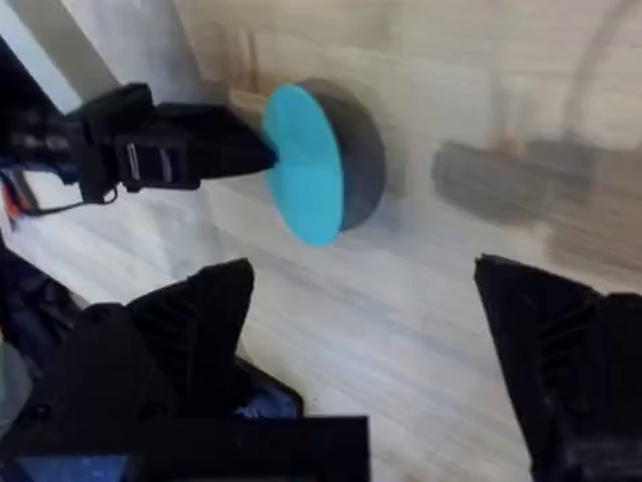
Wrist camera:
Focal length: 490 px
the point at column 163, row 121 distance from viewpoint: 37 cm
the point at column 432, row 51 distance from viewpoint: 28 cm
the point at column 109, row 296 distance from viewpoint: 69 cm
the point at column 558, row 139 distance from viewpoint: 25 cm
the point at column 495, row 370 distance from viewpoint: 33 cm
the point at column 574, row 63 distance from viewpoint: 24 cm
